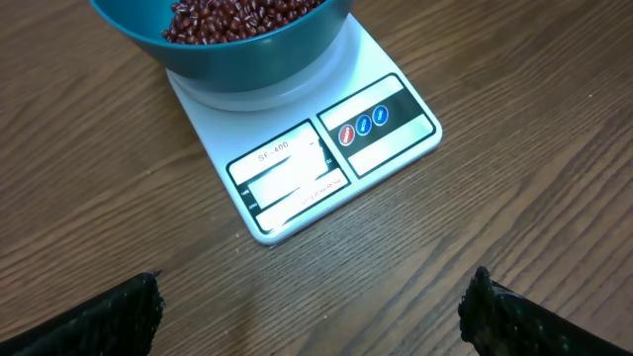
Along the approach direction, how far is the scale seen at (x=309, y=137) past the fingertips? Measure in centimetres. ~14.5 cm
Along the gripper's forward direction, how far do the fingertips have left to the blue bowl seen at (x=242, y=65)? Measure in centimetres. ~11.0 cm
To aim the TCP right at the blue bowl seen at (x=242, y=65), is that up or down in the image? up
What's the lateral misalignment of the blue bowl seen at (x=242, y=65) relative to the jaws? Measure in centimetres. left by 3.9 cm
